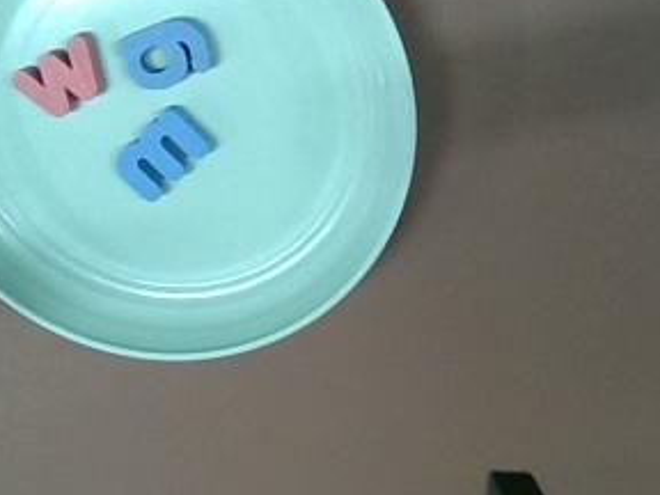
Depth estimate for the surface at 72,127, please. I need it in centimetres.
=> Roughly 35.0 centimetres.
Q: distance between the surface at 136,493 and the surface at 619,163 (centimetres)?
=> Looks like 27.2 centimetres.
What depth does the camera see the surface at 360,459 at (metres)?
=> It's about 0.422 metres away.
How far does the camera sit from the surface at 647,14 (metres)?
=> It's about 0.327 metres away.
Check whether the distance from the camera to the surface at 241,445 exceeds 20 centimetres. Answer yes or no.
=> Yes.
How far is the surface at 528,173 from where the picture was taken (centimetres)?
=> It's roughly 35.6 centimetres from the lens.
